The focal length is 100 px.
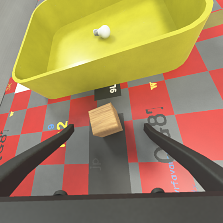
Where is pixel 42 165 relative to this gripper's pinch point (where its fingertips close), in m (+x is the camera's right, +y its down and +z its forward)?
(-0.110, 0.068, 0.032)

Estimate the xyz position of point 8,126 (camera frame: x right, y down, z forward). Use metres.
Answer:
(-0.226, 0.033, 0.220)

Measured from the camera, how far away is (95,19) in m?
0.25

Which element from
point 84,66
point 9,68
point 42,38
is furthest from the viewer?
point 9,68

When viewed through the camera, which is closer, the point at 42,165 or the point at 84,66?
the point at 84,66

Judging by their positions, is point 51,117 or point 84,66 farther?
point 51,117

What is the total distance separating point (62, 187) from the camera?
0.473ft

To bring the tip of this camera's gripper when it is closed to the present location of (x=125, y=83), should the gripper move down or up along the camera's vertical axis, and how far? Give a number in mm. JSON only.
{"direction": "up", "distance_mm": 68}

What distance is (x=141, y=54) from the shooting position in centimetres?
12.2

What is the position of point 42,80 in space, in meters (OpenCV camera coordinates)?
(-0.105, -0.047, 0.152)

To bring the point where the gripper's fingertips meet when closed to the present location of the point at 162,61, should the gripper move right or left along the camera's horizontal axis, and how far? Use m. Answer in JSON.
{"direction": "right", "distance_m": 0.073}

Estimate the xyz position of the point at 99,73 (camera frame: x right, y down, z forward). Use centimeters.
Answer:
(-1.7, -5.6, 14.8)

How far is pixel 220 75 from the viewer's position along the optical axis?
5.23 inches

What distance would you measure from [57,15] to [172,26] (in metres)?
0.28

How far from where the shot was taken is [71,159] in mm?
154

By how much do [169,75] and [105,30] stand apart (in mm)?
152

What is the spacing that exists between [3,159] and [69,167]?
150mm

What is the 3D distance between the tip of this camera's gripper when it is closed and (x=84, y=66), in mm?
87

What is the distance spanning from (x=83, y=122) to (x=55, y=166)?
80 mm

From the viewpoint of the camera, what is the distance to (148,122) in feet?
0.46

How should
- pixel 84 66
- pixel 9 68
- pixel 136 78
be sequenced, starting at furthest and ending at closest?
pixel 9 68
pixel 136 78
pixel 84 66

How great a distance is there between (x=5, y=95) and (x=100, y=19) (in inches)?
12.21

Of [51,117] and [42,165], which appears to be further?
[51,117]

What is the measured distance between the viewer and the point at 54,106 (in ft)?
0.66

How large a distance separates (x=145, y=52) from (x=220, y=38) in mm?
131

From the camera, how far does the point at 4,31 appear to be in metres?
0.49

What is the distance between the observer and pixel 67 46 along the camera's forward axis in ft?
0.81
